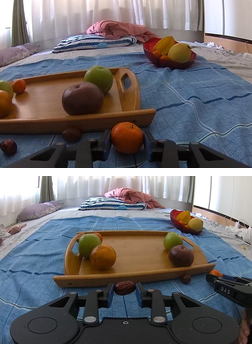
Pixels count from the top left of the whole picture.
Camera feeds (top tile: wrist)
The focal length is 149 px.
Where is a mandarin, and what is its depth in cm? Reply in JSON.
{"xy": [127, 137], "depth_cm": 12.9}
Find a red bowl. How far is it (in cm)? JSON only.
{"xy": [169, 63], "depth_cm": 49.7}
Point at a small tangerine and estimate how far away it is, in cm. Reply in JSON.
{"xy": [19, 86], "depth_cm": 31.0}
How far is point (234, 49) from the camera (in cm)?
103.3
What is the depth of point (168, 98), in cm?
28.0
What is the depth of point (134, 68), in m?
0.493
